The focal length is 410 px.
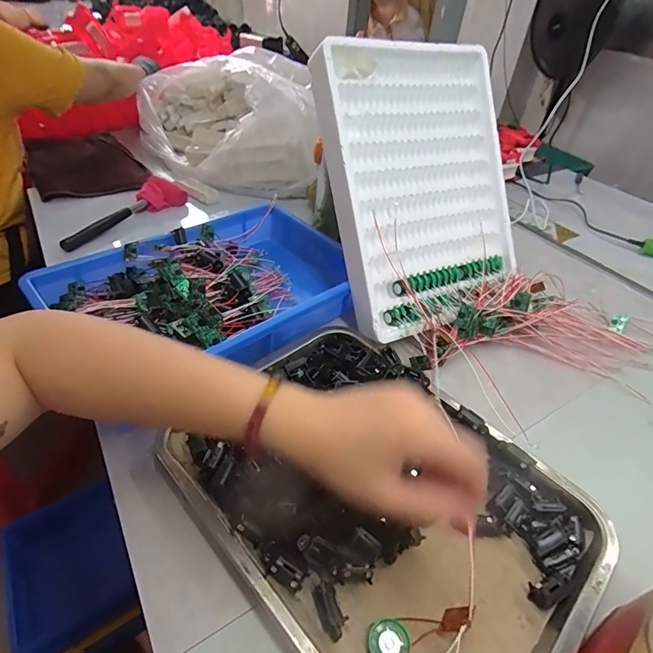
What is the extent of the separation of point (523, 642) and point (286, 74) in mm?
1047

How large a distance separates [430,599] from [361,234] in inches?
14.16

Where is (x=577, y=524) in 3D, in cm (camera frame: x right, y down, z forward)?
(21.2, 16.7, 34.5)

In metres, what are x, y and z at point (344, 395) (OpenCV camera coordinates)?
(0.012, 0.048, 0.281)

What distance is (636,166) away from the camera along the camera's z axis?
2166mm

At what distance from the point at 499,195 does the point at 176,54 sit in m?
1.303

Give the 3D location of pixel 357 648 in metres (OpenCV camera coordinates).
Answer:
(0.022, 0.224, 0.284)

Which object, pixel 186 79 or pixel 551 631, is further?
pixel 186 79

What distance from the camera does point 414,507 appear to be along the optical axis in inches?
9.72

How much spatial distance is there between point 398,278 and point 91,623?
776mm

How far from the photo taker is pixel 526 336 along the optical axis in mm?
532

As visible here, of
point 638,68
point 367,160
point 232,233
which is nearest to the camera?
point 367,160

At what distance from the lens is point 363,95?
1.614 feet

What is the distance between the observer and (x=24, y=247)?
2.629 feet

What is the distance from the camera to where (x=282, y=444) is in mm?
258

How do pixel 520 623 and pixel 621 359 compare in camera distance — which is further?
pixel 621 359

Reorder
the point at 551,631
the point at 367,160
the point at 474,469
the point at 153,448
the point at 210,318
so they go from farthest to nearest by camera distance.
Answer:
the point at 367,160 > the point at 210,318 > the point at 153,448 > the point at 551,631 > the point at 474,469

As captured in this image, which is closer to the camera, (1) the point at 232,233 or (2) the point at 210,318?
(2) the point at 210,318

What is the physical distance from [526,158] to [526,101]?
1.617m

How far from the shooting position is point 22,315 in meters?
0.294

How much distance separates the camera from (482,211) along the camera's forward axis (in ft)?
1.862

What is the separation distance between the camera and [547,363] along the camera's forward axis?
52.2 centimetres

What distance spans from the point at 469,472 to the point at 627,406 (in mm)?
356
